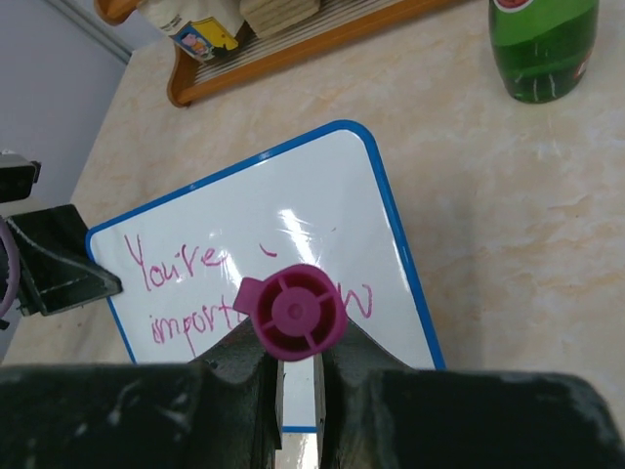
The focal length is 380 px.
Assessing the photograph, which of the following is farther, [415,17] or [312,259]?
[415,17]

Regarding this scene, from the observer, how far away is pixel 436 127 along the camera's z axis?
14.48 inches

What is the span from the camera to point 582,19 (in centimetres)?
25.6

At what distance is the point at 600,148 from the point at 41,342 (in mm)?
765

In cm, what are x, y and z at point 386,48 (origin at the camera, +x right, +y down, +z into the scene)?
(8.5, -21.9, 44.0)

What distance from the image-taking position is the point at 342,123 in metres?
0.23

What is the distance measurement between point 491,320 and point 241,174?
212 millimetres

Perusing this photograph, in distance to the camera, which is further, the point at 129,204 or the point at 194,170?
the point at 129,204

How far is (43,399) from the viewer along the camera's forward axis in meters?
0.03

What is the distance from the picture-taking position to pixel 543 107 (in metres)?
0.32

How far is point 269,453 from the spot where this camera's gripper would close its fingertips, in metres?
0.07

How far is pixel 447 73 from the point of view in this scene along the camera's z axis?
383 mm

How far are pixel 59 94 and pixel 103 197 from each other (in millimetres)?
275

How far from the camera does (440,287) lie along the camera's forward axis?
0.31 meters

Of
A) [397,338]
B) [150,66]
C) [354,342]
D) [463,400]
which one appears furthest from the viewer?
[150,66]

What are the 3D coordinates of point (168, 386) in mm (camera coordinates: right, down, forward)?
(-12, 13, 32)

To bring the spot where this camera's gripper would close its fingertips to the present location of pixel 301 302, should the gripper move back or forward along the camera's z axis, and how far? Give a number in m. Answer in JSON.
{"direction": "back", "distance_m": 0.077}

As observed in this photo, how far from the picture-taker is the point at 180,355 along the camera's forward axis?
1.128ft

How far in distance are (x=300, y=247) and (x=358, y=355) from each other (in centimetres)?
17.6

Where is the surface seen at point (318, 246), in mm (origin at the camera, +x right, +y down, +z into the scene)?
(4, 6, 254)

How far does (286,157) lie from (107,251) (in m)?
0.21

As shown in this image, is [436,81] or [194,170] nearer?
[436,81]

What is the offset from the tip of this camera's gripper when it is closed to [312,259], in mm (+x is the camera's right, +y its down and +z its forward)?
(3, -6, 110)

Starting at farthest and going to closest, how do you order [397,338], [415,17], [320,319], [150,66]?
[150,66] > [415,17] > [397,338] > [320,319]

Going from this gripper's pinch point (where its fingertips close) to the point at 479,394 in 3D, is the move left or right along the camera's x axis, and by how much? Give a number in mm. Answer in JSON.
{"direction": "right", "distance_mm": 18}

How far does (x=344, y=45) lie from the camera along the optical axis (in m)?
0.48

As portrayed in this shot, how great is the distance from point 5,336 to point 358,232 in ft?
2.50
